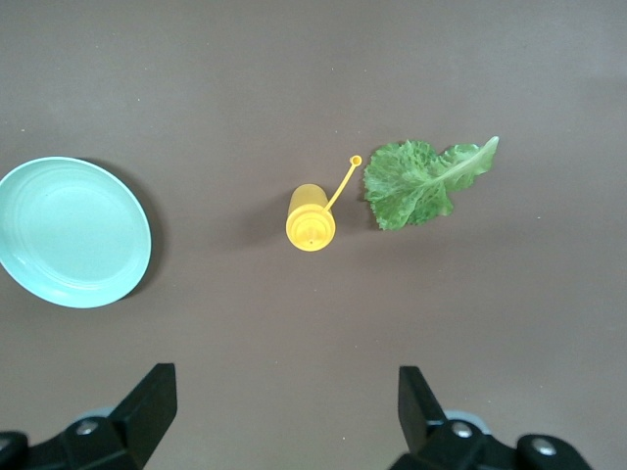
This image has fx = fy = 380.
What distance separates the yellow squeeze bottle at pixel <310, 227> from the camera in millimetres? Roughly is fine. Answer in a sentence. The yellow squeeze bottle at pixel <310, 227> lies at roughly 357 mm from the camera.
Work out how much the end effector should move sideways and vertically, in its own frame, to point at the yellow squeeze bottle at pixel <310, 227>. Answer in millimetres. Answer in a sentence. In gripper coordinates, pointing the fingers straight at the yellow squeeze bottle at pixel <310, 227> calls for a shift of 7 mm to the right and 45 mm up.
